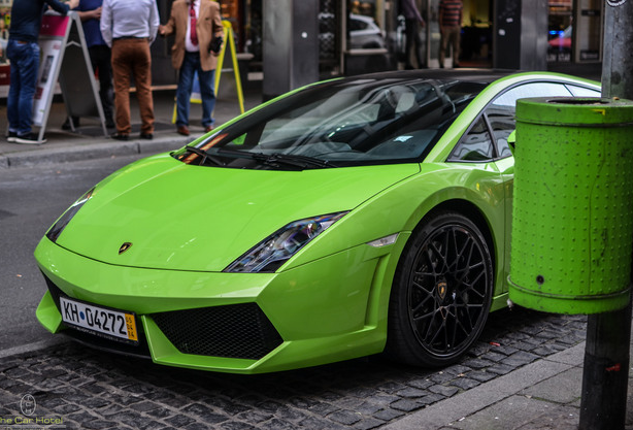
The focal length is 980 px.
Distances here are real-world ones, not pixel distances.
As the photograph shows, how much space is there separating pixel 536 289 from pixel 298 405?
123cm

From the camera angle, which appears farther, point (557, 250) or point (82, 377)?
point (82, 377)

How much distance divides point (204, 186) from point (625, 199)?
2049 mm

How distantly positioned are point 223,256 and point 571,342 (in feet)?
6.47

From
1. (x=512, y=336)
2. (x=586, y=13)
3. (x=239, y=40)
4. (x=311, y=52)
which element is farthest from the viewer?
(x=586, y=13)

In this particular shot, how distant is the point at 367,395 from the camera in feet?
13.7

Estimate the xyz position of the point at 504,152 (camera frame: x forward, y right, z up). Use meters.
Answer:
(4.94, 0.95, 0.32)

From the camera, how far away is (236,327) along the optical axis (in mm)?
3913

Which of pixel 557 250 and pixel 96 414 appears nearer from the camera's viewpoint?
pixel 557 250

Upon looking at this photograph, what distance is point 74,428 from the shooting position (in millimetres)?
3782

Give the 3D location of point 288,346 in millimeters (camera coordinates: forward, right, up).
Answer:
(3910, -114, -528)

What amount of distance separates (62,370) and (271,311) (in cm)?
118

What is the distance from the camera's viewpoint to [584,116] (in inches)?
126

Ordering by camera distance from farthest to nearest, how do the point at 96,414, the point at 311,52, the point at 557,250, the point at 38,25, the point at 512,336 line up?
the point at 311,52 → the point at 38,25 → the point at 512,336 → the point at 96,414 → the point at 557,250

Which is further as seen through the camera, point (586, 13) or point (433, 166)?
point (586, 13)

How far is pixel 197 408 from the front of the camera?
157 inches

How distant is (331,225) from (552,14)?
19854 millimetres

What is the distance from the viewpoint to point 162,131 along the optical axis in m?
12.4

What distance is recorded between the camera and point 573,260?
3.25 meters

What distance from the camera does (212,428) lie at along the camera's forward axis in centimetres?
379

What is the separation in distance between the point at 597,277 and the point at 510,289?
1.03 ft

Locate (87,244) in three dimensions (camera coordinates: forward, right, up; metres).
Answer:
(4.38, -1.03, -0.13)

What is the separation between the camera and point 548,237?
328 centimetres
